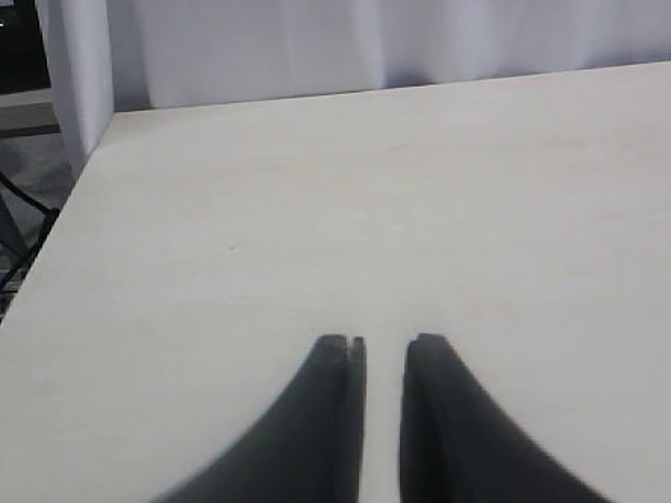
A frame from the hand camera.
| pixel (370,31) range from camera | 25in |
| distance from pixel (46,434) to pixel (144,76) | 14in |
| farther one between pixel (141,232) and pixel (444,361) | pixel (141,232) |
| pixel (141,232) → pixel (462,87) length | 12in |
| sensor-to-pixel (46,434) distance | 15in |
| straight-line distance pixel (370,31) to pixel (444,361) | 22in |
| pixel (144,76) distance to camera | 26in |
| lens-to-pixel (462,87) distance | 26in |
